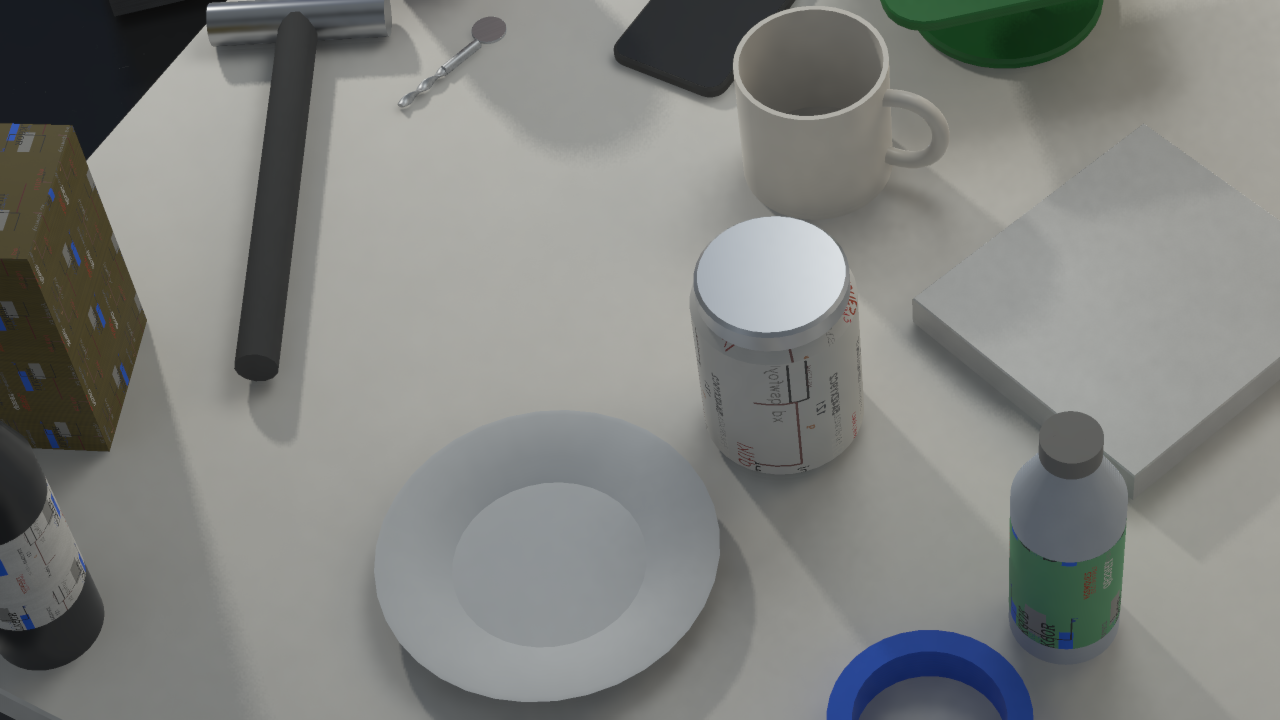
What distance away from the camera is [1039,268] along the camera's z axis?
1542 mm

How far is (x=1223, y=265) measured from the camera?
1.531m

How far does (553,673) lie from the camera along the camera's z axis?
4.682 feet

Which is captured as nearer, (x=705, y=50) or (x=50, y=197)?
(x=50, y=197)

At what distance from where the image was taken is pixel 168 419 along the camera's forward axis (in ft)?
5.135

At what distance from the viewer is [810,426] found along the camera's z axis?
1.465 meters

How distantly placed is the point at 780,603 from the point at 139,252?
0.452 m

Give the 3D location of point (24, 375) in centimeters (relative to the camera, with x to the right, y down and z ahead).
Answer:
(-32.9, 0.8, 150.5)

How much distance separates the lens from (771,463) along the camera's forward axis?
1.488 metres

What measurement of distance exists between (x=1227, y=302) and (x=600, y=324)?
34.4cm

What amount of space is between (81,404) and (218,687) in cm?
18.0

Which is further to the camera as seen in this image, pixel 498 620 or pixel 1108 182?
pixel 1108 182

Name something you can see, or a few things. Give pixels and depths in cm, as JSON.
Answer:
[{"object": "coin", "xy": [489, 30], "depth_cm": 172.1}, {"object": "box", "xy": [61, 296], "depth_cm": 147.1}]

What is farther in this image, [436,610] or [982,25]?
[982,25]

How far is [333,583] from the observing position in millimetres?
1488

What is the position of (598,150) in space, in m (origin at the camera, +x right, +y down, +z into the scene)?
(-0.024, -0.123, 1.655)

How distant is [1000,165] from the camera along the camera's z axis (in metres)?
1.618

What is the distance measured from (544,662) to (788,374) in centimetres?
19.2
